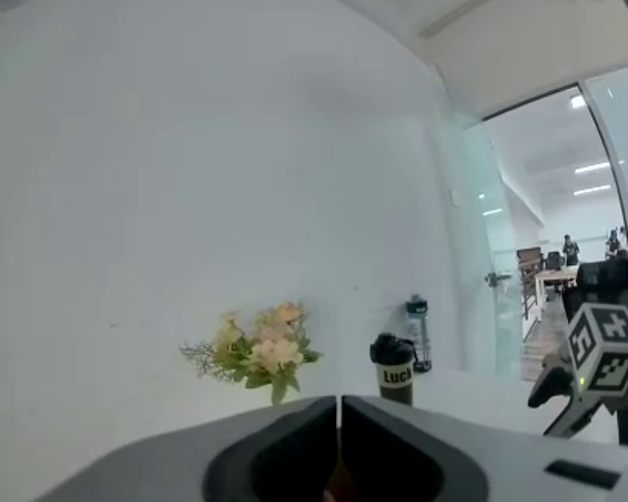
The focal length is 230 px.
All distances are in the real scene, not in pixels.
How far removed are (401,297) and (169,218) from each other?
680 mm

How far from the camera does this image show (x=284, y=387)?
0.949 ft

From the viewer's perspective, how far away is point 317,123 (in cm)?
66.5

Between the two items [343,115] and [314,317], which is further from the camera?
[343,115]

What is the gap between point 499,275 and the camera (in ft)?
3.90

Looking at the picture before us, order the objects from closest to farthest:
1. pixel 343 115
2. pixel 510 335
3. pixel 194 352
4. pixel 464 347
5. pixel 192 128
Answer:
pixel 194 352
pixel 192 128
pixel 343 115
pixel 464 347
pixel 510 335

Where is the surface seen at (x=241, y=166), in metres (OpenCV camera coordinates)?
(-0.166, -0.197, 0.524)

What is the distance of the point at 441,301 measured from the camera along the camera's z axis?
850 mm

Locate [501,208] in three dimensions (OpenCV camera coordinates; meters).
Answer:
(1.475, -0.392, 1.527)

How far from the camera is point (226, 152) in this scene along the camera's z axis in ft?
1.68

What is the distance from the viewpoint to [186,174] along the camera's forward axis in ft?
1.50

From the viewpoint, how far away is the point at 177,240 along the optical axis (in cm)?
42.7

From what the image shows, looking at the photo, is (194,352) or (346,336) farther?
(346,336)

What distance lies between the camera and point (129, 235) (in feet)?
1.25

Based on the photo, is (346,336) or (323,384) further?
(346,336)

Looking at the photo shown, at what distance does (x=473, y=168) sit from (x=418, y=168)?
755 mm

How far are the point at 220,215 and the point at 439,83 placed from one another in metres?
1.75

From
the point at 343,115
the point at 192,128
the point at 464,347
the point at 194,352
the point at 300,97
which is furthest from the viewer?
the point at 464,347

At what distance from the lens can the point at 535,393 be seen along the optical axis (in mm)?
222

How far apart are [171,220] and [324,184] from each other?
390 millimetres

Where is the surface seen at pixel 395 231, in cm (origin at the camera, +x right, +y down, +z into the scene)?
(27.3, -7.2, 75.8)

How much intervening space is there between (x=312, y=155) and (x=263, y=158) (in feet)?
0.48

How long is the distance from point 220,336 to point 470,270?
119.7 cm
